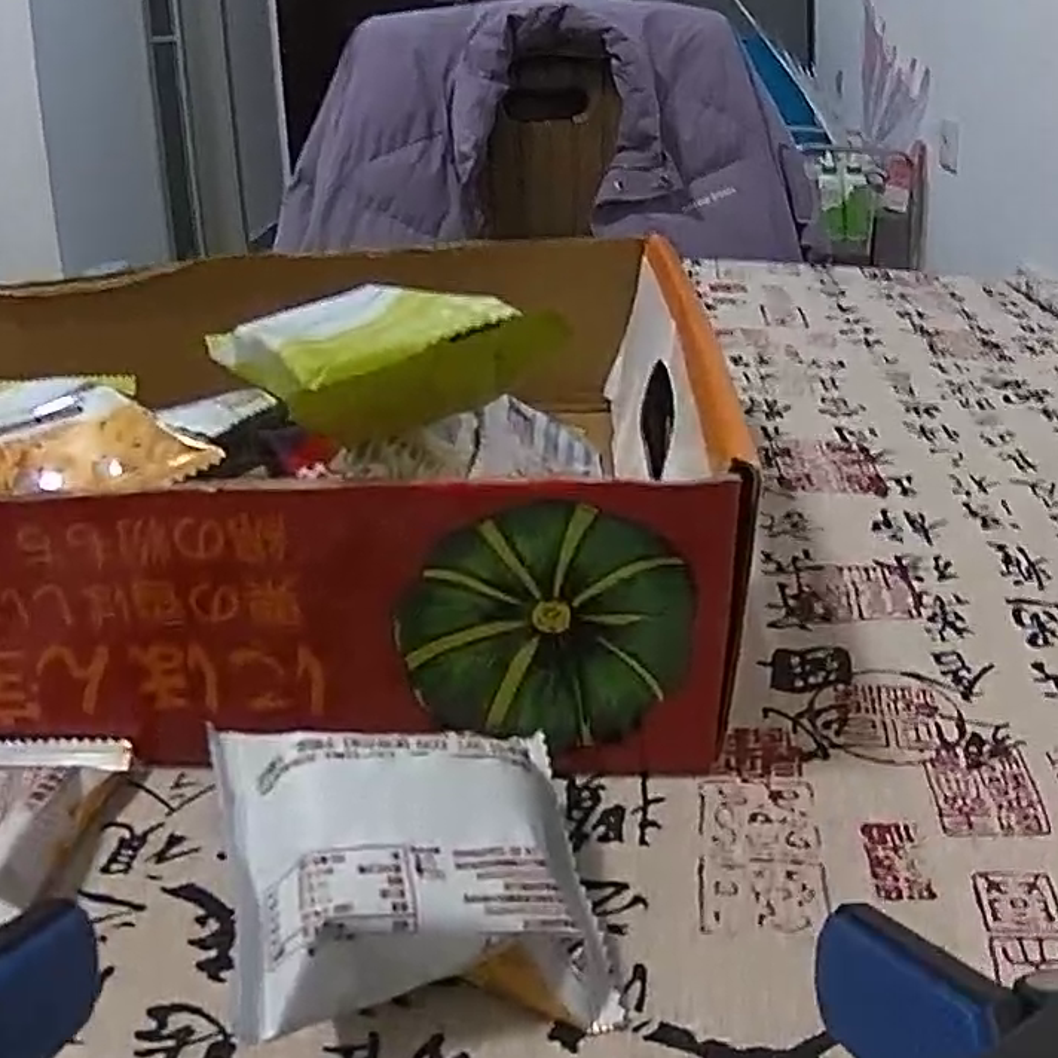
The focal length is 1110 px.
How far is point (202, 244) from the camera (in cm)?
367.7
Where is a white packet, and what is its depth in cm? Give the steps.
Pixel: (407, 877)
Opposite edges: (232, 886), (576, 871)
Size in the image = √((576 - 232)² + (886 - 871)²) = 344 px
Real size ≈ 5.6 cm
Depth = focal length × real size / size in the image = 1110 × 5.6 / 344 = 18.1 cm
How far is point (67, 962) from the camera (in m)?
0.115
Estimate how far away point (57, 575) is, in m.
0.216
